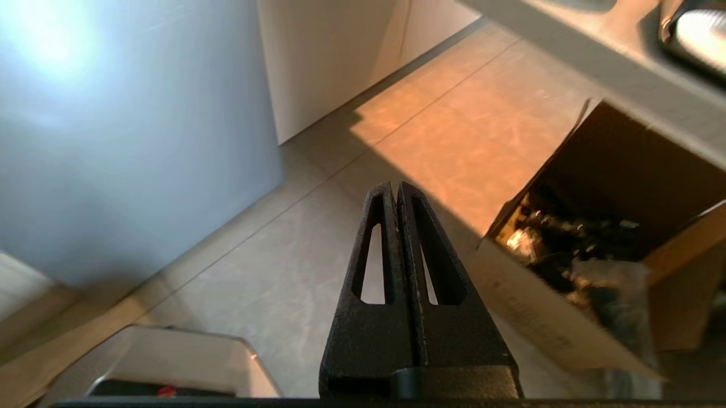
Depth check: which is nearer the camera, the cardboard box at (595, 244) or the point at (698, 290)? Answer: The point at (698, 290)
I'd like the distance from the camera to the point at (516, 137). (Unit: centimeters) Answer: 144.0 cm
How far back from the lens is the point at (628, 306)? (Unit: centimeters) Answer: 77.0 cm
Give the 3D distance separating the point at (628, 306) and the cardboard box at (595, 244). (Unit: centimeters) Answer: 33.9 cm
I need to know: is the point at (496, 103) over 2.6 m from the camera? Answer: No
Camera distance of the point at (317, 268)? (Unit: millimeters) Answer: 1110 mm
